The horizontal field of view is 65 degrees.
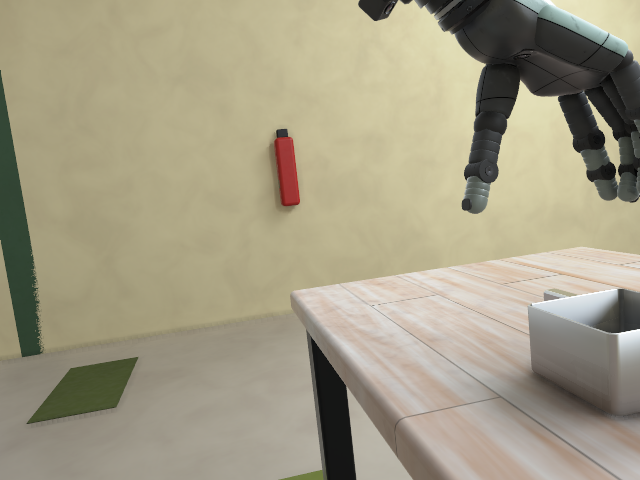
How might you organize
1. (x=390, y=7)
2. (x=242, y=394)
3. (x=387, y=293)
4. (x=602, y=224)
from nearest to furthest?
(x=390, y=7)
(x=387, y=293)
(x=242, y=394)
(x=602, y=224)

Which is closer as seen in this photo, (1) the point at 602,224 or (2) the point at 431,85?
(2) the point at 431,85

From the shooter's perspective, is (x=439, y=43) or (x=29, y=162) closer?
(x=29, y=162)

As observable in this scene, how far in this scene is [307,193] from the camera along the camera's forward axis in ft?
13.673

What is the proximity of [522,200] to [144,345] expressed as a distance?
136.48 inches

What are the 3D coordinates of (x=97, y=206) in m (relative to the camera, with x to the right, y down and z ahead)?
(-1.695, -0.255, 3.833)

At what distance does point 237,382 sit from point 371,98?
257.8 cm

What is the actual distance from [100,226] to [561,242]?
404.2cm

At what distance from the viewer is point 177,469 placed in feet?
6.552

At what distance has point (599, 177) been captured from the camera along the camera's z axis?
379mm

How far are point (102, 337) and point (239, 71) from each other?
2344 mm

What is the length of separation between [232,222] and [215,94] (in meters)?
1.012

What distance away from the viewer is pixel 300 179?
13.598ft

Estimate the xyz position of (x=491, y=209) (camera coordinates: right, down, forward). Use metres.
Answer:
(1.546, -0.275, 4.536)

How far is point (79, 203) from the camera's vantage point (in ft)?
12.482

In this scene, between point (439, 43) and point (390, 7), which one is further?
point (439, 43)

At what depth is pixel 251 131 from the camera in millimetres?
4027

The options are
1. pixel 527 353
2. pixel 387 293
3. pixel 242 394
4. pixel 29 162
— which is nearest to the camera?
pixel 527 353

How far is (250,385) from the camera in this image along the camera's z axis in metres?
2.772

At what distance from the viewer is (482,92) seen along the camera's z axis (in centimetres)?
35.4

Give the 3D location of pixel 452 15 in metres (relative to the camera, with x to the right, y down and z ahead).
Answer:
(0.084, -0.142, 0.317)

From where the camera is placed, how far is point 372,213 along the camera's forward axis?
14.115 feet

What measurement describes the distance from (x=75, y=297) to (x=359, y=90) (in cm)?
279.2
